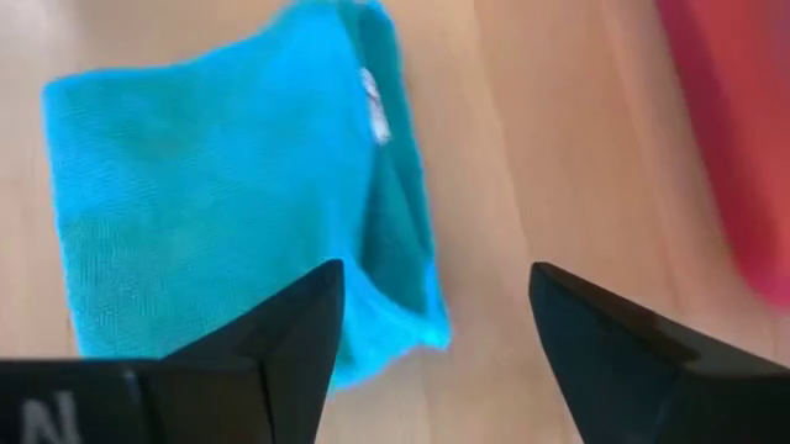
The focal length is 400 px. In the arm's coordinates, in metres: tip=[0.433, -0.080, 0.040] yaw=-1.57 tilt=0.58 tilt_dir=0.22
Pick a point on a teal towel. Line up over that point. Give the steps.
Teal towel: pixel (237, 170)
Spot straight below the gripper: (436, 294)
Gap right in the image ≈ -0.078 m
Gap up in the image ≈ 0.048 m
Image right, in the arm's axes = (cos(yaw), sin(yaw)) = (cos(-1.57), sin(-1.57)) = (0.001, -1.000)
Image up, in the arm's axes = (-sin(yaw), cos(yaw)) = (1.000, 0.001)
Move = gap right × image right + gap up × image up = -0.078 × (0.001, -1.000) + 0.048 × (1.000, 0.001) = (0.048, 0.078) m
New position = tip + move = (0.433, -0.080) + (0.048, 0.078) = (0.481, -0.002) m
Length of the move = √(0.048² + 0.078²) = 0.092 m
Lined up before the move (within 0.02 m)? 0.092 ≥ 0.02, so no
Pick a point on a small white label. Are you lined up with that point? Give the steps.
Small white label: pixel (385, 137)
Spot straight below the gripper: (436, 294)
Gap right in the image ≈ -0.018 m
Gap up in the image ≈ 0.059 m
Image right, in the arm's axes = (cos(yaw), sin(yaw)) = (cos(-1.57), sin(-1.57)) = (0.001, -1.000)
Image up, in the arm's axes = (-sin(yaw), cos(yaw)) = (1.000, 0.001)
Move = gap right × image right + gap up × image up = -0.018 × (0.001, -1.000) + 0.059 × (1.000, 0.001) = (0.059, 0.018) m
New position = tip + move = (0.433, -0.080) + (0.059, 0.018) = (0.492, -0.062) m
Length of the move = √(0.059² + 0.018²) = 0.062 m
Lined up (within 0.02 m)? 0.062 ≥ 0.02, so no
